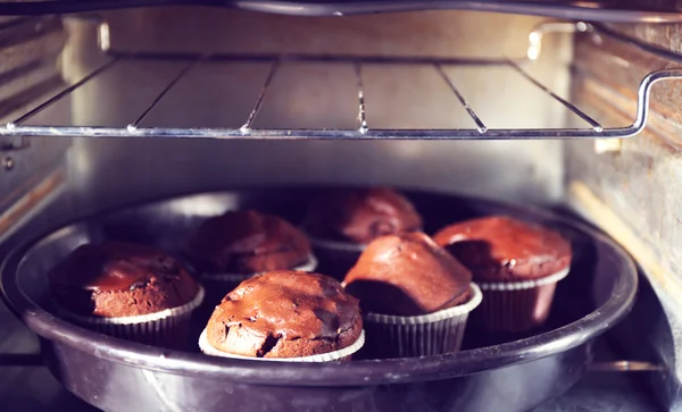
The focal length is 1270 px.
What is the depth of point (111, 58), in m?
0.745
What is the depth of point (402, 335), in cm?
61.4
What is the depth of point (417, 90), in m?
0.761
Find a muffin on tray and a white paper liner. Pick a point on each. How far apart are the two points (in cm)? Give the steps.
Muffin on tray: pixel (285, 320), depth ≈ 55.2 cm
White paper liner: pixel (301, 359), depth ≈ 54.5 cm
Gap in the image plane ≈ 1.7 cm
Depth gap = 55.2 - 54.5 = 0.7 cm
Distance = √(gap in the image plane² + depth gap²) = √(1.7² + 0.7²) = 1.8 cm
